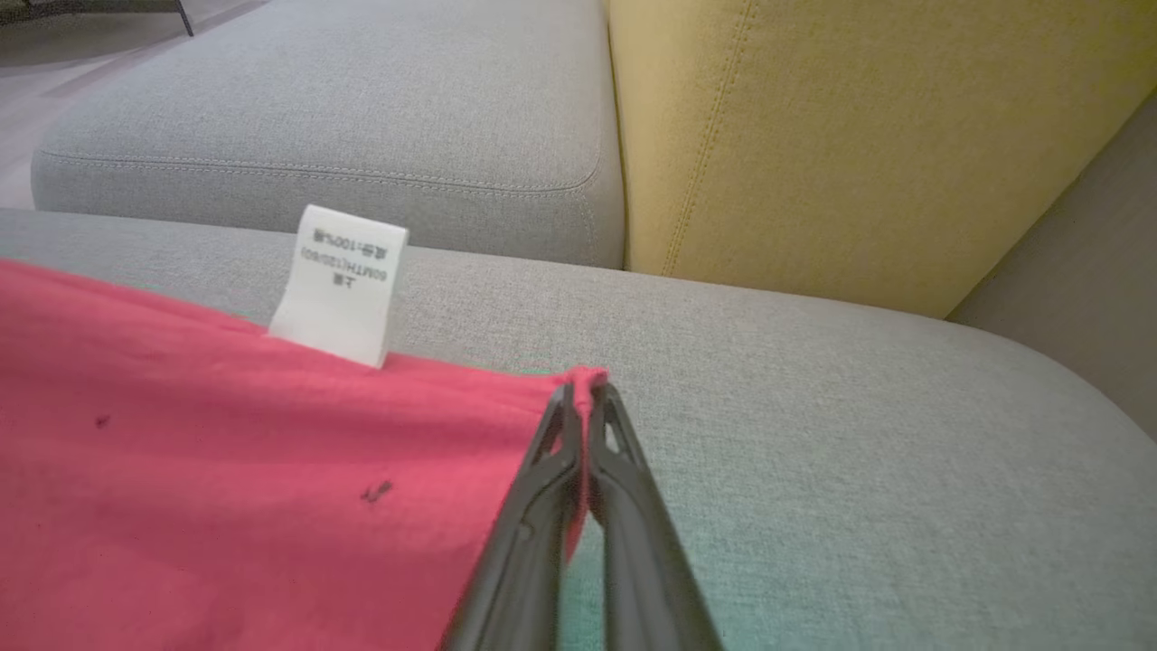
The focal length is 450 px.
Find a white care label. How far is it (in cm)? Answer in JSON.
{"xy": [331, 317], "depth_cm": 16.6}
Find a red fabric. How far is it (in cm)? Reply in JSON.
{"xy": [267, 448], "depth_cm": 15.5}
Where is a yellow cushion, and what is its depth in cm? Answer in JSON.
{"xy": [857, 136], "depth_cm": 28.0}
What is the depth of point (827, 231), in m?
0.332
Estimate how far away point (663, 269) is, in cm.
39.5
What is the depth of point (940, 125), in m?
0.270
